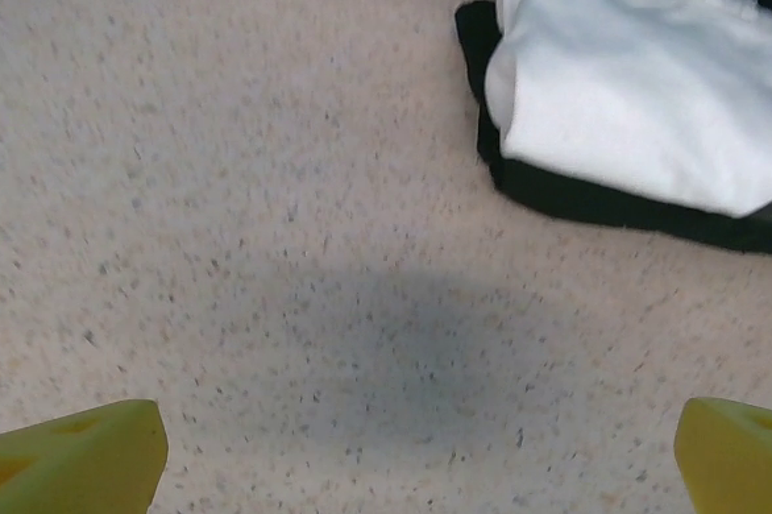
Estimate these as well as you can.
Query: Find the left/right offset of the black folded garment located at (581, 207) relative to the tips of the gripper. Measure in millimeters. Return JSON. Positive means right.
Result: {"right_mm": 82}
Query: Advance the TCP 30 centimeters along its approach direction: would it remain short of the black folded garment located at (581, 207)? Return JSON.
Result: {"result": false}
